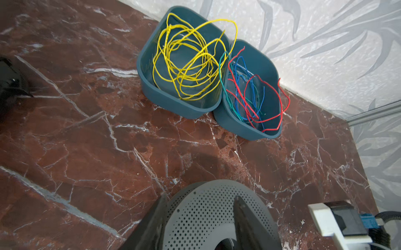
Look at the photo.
the grey perforated spool seen at (206, 211) left-right relation to gripper ... right
fingertip approach distance the grey perforated spool seen at (206, 211) ... 6.1 centimeters
